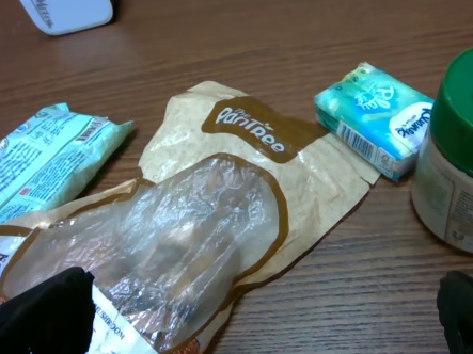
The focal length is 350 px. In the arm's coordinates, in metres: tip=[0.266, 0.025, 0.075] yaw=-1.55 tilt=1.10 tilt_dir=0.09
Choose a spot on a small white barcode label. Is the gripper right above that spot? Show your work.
Small white barcode label: at (353, 139)
Going straight down, the gripper lands at: (296, 346)
Gap right in the image: about 0.040 m
Gap up in the image: about 0.112 m
Image right, in the arm's axes = (cos(yaw), sin(yaw)) = (cos(-1.55), sin(-1.55)) = (0.021, -1.000)
Image up, in the arm's axes = (-sin(yaw), cos(yaw)) = (1.000, 0.021)
Move = gap right * image right + gap up * image up = 0.040 * (0.021, -1.000) + 0.112 * (1.000, 0.021) = (0.113, -0.038) m
Goal = tip + move = (0.266, 0.025) + (0.113, -0.038) = (0.379, -0.013) m
Distance to move = sqrt(0.113^2 + (-0.038)^2) = 0.119 m
Lined up (within 0.02 m)? 0.119 >= 0.02, so no
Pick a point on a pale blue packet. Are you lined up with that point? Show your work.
Pale blue packet: at (369, 108)
Going straight down, the gripper lands at: (296, 346)
Gap right in the image: about 0.053 m
Gap up in the image: about 0.129 m
Image right, in the arm's axes = (cos(yaw), sin(yaw)) = (cos(-1.55), sin(-1.55)) = (0.021, -1.000)
Image up, in the arm's axes = (-sin(yaw), cos(yaw)) = (1.000, 0.021)
Move = gap right * image right + gap up * image up = 0.053 * (0.021, -1.000) + 0.129 * (1.000, 0.021) = (0.130, -0.050) m
Goal = tip + move = (0.266, 0.025) + (0.130, -0.050) = (0.396, -0.025) m
Distance to move = sqrt(0.130^2 + (-0.050)^2) = 0.139 m
Lined up (within 0.02 m)? 0.139 >= 0.02, so no
